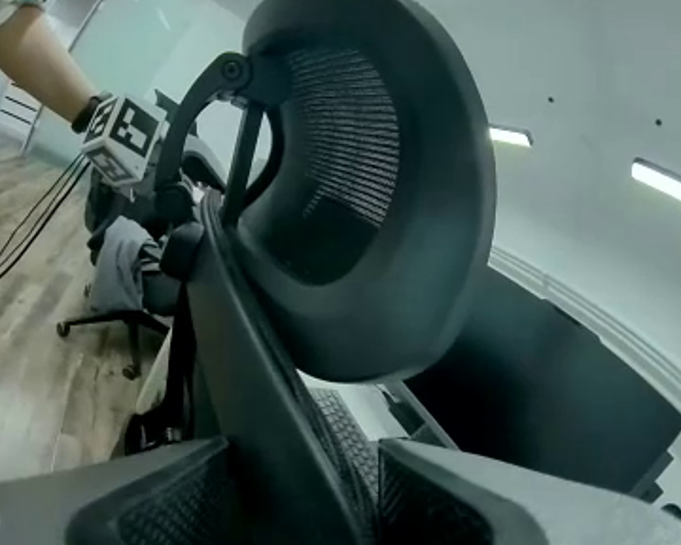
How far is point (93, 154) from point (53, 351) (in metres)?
1.174

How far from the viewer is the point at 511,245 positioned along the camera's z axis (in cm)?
299.2

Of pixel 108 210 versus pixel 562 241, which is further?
pixel 562 241

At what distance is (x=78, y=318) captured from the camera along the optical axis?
93.9 centimetres

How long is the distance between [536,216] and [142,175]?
349.3cm

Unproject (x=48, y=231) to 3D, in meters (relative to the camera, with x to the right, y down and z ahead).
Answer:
(-1.895, -0.323, 1.325)

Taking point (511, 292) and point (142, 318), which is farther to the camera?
point (142, 318)

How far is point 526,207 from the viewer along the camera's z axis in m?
2.931

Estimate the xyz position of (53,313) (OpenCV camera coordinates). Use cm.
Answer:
(-133.7, 16.2, 95.0)

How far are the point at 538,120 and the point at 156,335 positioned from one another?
364.6 cm

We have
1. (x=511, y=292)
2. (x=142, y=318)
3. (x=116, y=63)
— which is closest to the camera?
(x=511, y=292)

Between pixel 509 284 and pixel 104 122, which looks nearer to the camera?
pixel 104 122

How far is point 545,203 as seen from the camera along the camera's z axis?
2765 millimetres

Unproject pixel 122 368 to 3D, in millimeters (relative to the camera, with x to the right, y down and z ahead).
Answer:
(-969, 415, 1013)

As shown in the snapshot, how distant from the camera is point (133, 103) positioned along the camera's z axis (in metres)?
0.246

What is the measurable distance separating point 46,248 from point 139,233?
1.102 metres

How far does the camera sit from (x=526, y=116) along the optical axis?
2.523 meters

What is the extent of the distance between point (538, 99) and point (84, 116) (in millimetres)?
3233

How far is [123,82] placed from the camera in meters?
2.155

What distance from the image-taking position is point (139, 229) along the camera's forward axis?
2.878 ft

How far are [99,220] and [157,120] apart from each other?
3.434 feet

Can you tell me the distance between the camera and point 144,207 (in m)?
1.133

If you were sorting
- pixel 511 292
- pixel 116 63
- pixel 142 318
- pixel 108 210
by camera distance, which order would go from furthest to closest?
pixel 116 63, pixel 142 318, pixel 108 210, pixel 511 292
